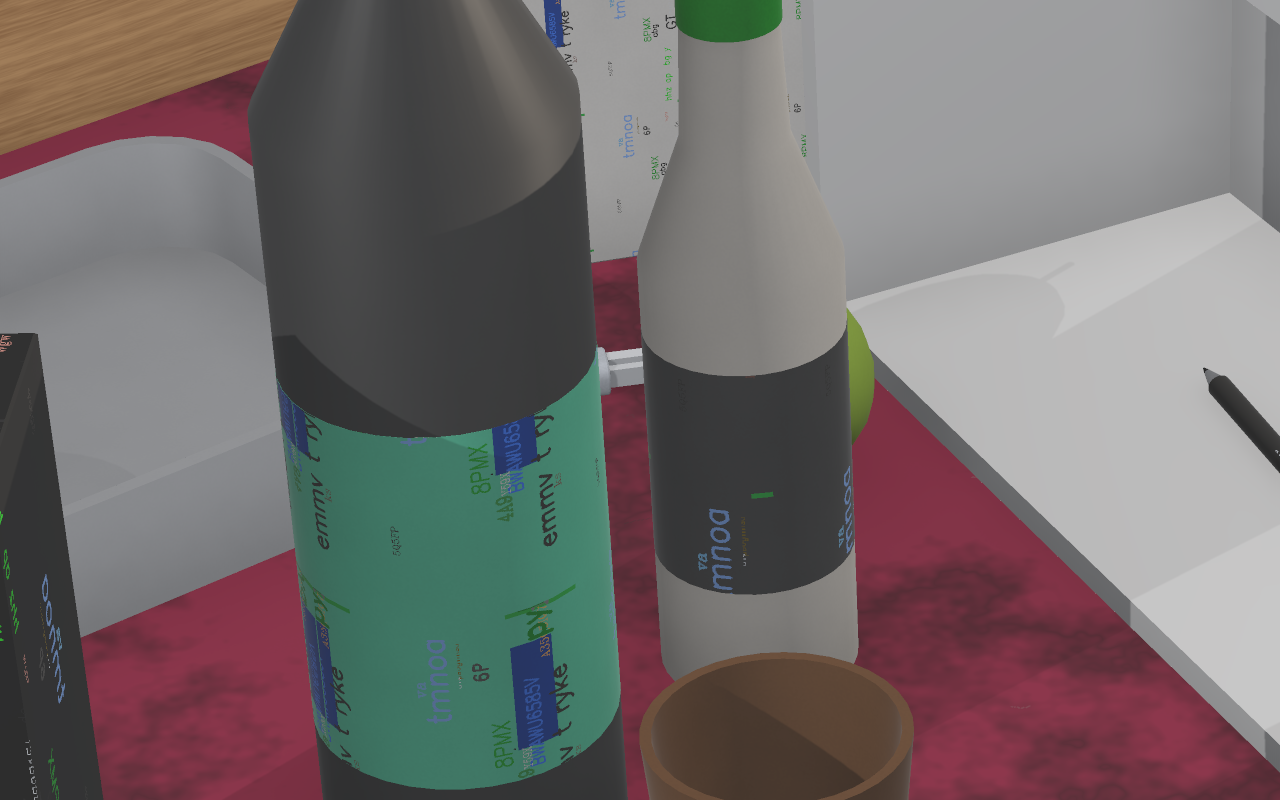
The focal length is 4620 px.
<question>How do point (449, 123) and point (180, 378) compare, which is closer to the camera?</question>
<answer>Point (449, 123).</answer>
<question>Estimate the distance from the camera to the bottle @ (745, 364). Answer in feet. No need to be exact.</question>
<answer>4 ft.</answer>
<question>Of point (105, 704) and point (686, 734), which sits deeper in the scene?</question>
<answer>Point (105, 704).</answer>
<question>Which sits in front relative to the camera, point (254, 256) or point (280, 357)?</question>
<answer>Point (280, 357).</answer>
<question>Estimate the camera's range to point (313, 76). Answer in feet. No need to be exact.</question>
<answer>4 ft.</answer>
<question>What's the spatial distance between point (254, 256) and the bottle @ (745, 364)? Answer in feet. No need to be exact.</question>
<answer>1 ft.</answer>
